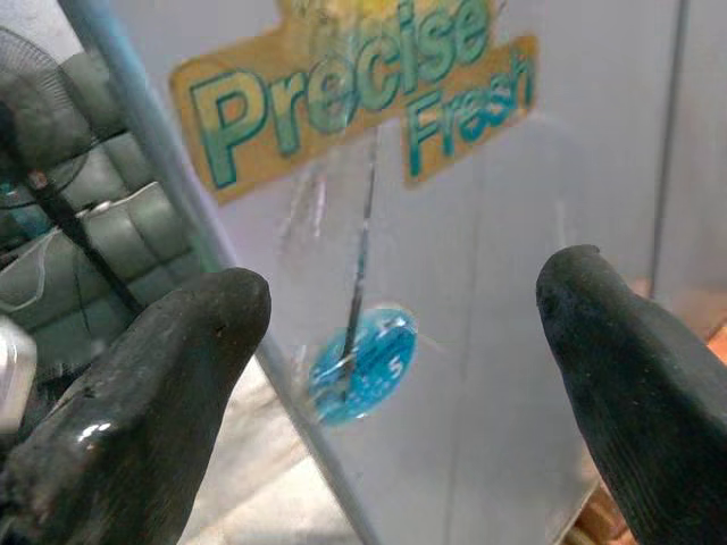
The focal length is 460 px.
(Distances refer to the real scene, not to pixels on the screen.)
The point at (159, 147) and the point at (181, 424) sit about 12 centimetres from each other.
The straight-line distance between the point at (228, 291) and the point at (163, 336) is 2 centimetres.
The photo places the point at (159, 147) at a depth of 16 centimetres.
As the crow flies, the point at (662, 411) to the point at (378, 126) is 16 centimetres.
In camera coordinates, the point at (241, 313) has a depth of 9 centimetres.
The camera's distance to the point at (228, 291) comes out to 9 centimetres.
